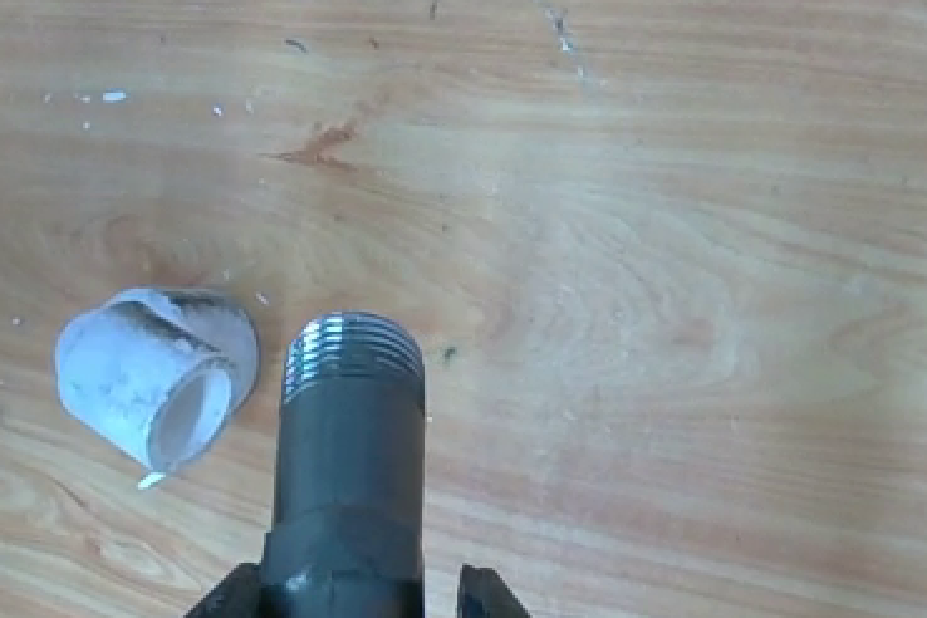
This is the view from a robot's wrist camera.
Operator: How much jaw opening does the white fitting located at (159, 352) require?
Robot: 4.4 cm
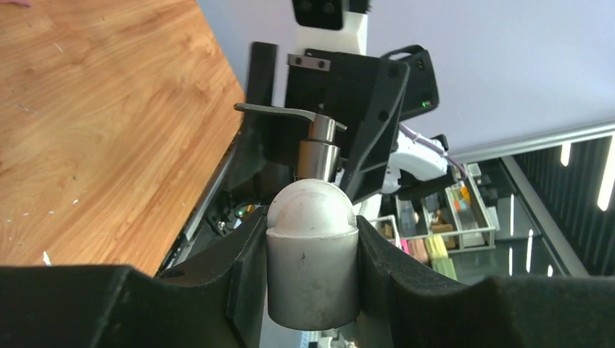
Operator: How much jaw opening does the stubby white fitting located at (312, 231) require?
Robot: 3.1 cm
